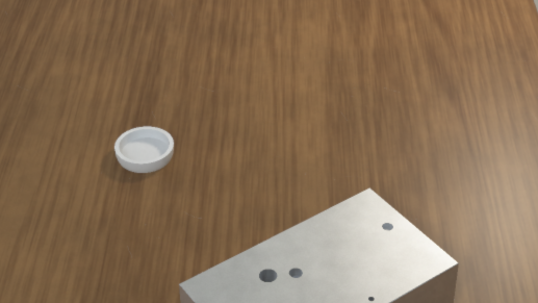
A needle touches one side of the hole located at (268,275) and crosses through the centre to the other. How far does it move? ~0.013 metres
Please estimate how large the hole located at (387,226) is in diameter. ~0.009 metres
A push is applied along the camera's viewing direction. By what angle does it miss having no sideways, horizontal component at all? ~50 deg
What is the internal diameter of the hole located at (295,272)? ~0.010 metres
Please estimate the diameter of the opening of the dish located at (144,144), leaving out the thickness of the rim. ~0.045 metres
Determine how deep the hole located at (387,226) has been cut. ~0.003 metres
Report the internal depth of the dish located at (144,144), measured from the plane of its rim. ~0.009 metres
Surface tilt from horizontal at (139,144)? ~1 deg
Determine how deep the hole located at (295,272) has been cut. ~0.008 metres
